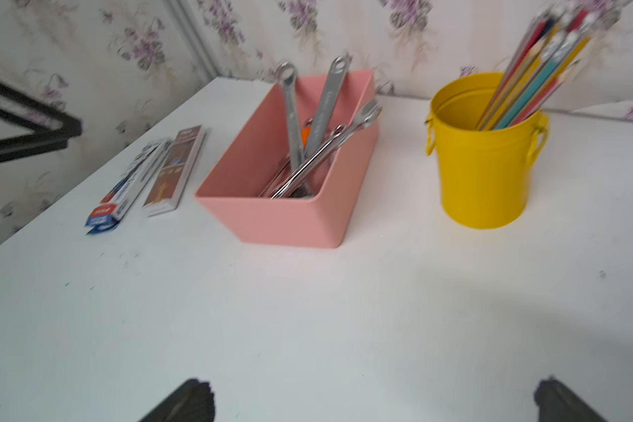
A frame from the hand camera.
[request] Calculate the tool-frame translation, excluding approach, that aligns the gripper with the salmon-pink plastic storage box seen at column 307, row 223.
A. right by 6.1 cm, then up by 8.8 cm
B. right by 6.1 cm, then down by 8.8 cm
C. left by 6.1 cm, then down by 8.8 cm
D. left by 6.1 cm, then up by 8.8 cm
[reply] C
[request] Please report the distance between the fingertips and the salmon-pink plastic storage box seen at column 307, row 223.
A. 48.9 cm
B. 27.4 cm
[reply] B
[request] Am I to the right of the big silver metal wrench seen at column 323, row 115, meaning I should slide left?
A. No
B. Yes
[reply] B
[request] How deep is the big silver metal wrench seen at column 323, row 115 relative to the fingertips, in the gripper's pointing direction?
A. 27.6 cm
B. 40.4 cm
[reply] B
